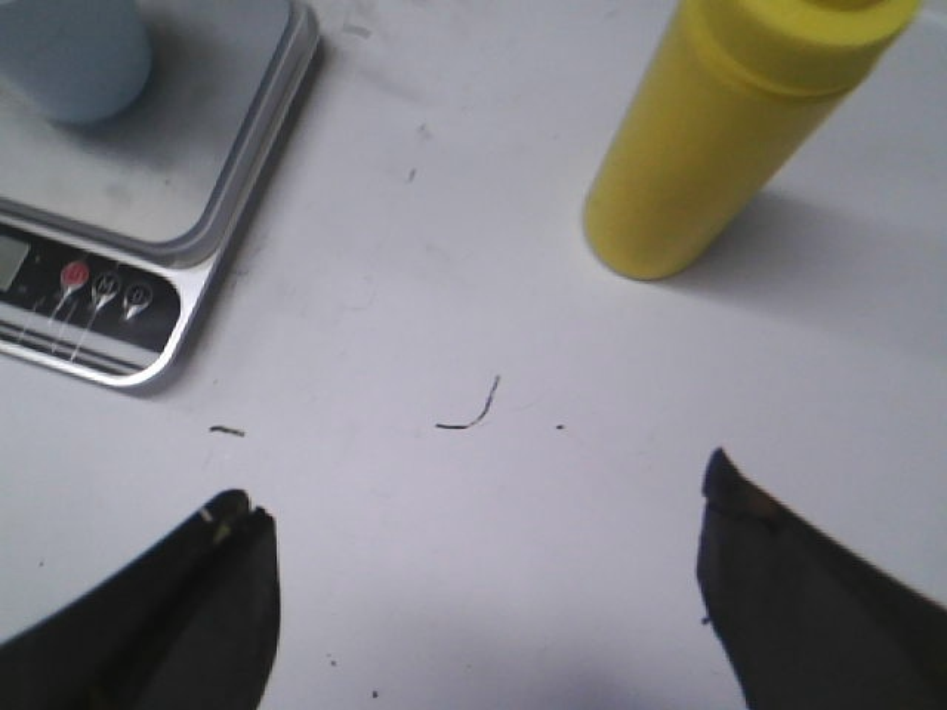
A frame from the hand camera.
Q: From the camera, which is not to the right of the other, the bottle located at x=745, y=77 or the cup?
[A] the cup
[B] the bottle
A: [A] the cup
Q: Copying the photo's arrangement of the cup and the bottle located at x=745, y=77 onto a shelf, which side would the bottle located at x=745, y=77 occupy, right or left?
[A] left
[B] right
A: [B] right
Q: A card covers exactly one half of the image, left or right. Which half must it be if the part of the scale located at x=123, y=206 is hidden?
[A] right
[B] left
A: [B] left
